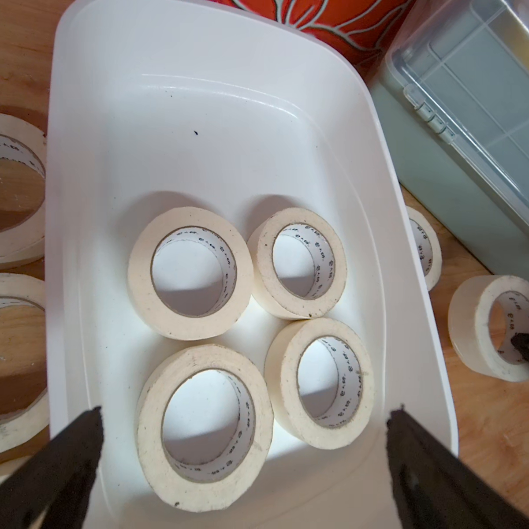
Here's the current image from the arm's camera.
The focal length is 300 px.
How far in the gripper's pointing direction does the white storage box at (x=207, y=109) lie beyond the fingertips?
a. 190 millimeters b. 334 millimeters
b. 334 millimeters

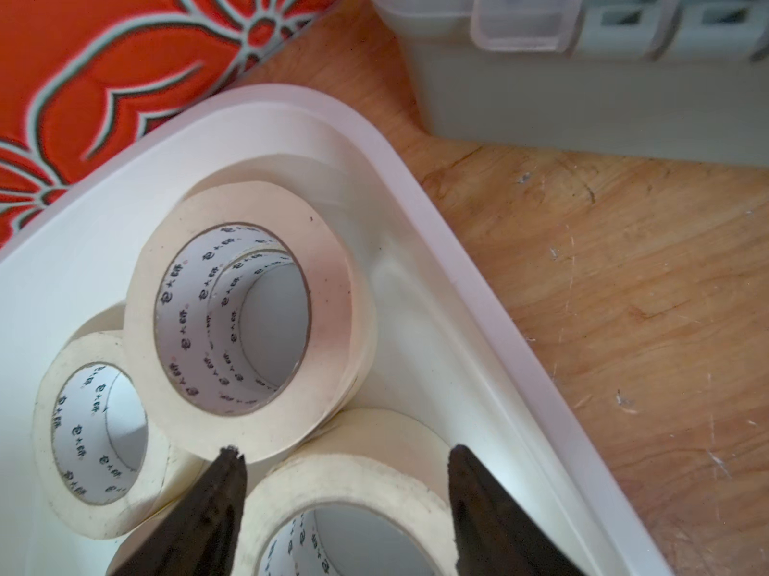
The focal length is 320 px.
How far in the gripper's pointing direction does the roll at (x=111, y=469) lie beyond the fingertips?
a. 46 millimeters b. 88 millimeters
b. 88 millimeters

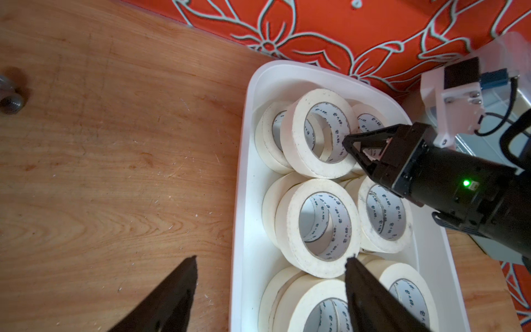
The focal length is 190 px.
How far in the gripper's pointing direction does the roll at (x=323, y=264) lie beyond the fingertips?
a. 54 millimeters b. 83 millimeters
b. 83 millimeters

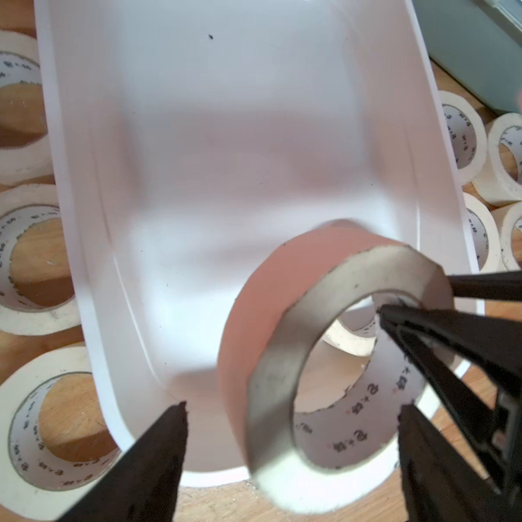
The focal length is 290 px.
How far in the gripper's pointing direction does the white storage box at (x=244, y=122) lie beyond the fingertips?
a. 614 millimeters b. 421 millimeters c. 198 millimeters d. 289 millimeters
d. 289 millimeters

